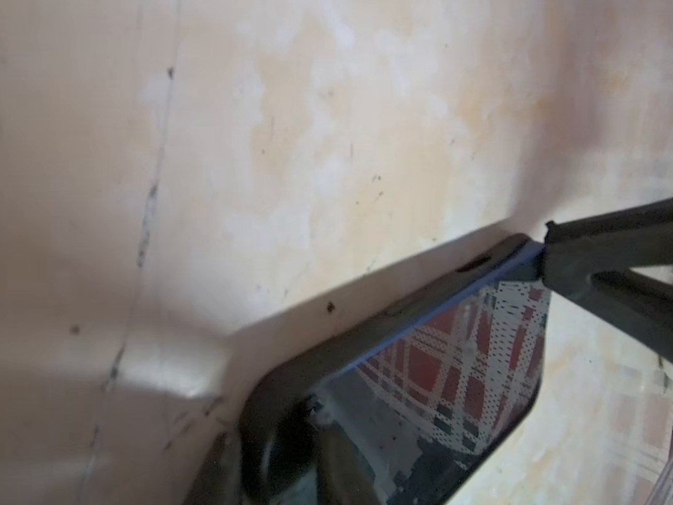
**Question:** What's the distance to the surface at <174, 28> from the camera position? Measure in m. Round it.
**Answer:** The camera is 0.07 m from the surface at <174, 28>.

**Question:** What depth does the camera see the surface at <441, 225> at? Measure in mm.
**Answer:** Roughly 145 mm.

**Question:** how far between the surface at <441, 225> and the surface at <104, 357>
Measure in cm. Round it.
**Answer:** Estimated: 11 cm.

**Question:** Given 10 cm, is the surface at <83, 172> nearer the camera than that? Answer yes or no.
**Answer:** yes

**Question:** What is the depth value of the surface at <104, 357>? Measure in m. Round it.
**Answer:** It's roughly 0.08 m from the lens.

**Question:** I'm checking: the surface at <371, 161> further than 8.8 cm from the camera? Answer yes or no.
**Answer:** yes

